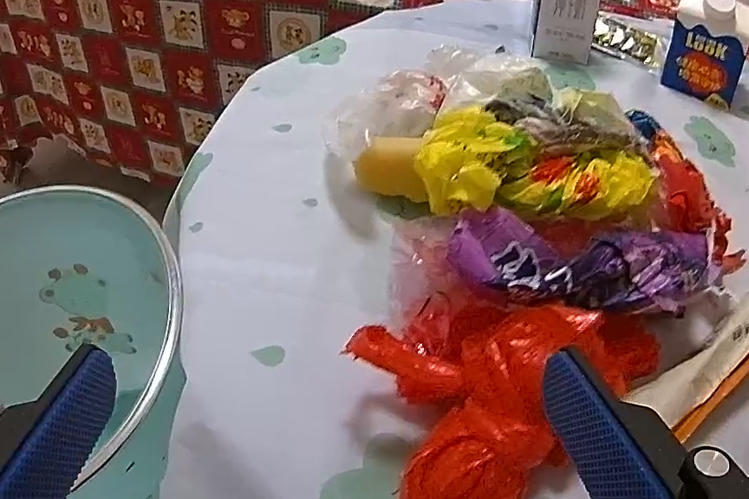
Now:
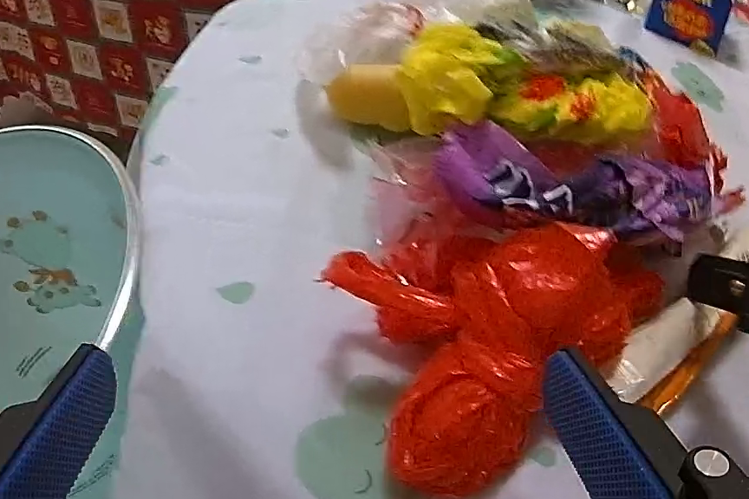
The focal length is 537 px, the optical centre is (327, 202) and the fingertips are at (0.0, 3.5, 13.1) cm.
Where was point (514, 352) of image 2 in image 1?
[512, 418]
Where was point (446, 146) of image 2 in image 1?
[458, 233]
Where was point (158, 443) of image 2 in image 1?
[194, 489]
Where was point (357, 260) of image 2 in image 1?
[377, 333]
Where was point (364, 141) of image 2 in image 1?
[388, 213]
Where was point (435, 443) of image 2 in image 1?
[442, 495]
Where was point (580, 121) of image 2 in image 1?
[585, 201]
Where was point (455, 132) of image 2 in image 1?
[467, 218]
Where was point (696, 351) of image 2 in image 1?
[692, 414]
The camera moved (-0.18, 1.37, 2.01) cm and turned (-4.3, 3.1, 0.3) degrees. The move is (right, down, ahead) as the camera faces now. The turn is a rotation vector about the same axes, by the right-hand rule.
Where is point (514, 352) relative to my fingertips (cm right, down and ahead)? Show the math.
Same point in image 1: (512, 418)
Lens distortion: too large to triangulate
Depth by eye ~ 13.2 cm
Right of the camera ~ 5.0 cm
Down from the camera ~ 4.0 cm
From the fingertips = (right, down, depth) - fingertips = (5.0, 4.0, 13.2) - (0.0, 3.5, 13.1) = (5.0, 0.5, 0.1) cm
Between the fingers? maybe
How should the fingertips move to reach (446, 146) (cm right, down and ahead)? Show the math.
Same point in image 1: (458, 233)
Lens distortion: small
Corrected for the turn = (458, 233) rotated by (4.3, -3.1, -0.3) degrees = (427, 192)
Disparity in y = 192 - 146 = 46 px
Pixels from centre = 192 - 202 = -10 px
Depth = (focal length * move down - pixels from centre * move ahead) / disparity = (537 * 1.37 - (-10) * 2.01) / 46 = (735.69 - (-20.1)) / 46 = 755.79 / 46 = 16.4 cm
Right of the camera = (x - centre x) * depth / focal length = (446 - 327) * 16.4 / 537 = 3.6 cm
Down from the camera = (y - centre y) * depth / focal length = (146 - 202) * 16.4 / 537 = -1.7 cm
From the fingertips = (right, down, depth) - fingertips = (3.6, -1.7, 16.4) - (0.0, 3.5, 13.1) = (3.6, -5.2, 3.3) cm
Between the fingers? no
